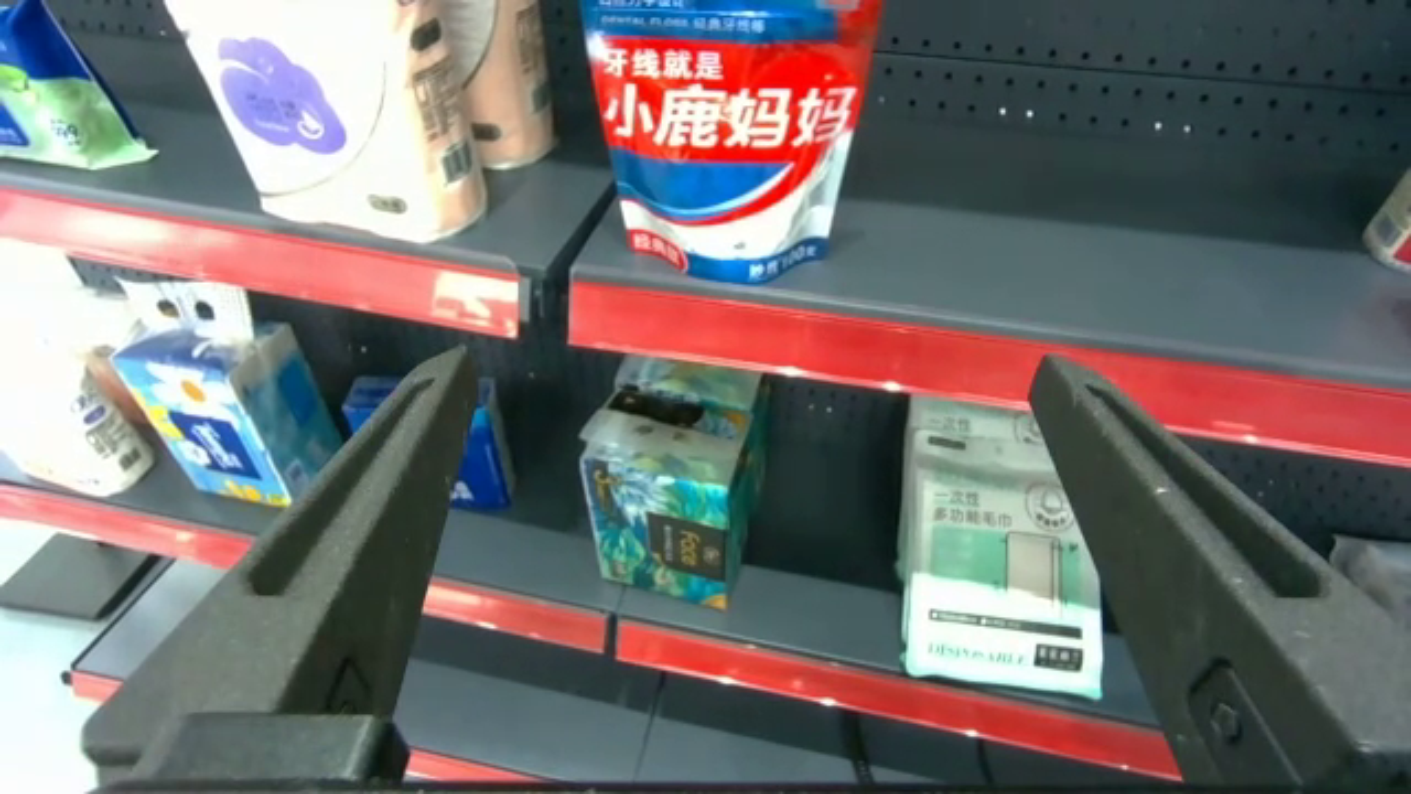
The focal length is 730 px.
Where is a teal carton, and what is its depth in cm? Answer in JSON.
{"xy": [228, 393], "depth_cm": 66.2}
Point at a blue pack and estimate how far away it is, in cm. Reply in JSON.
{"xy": [481, 488], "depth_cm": 75.8}
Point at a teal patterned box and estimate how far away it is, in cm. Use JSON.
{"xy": [673, 477], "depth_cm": 59.2}
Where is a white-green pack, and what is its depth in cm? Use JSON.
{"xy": [1002, 616], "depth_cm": 65.3}
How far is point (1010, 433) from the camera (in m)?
0.73
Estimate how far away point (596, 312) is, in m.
0.44
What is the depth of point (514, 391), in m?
0.87
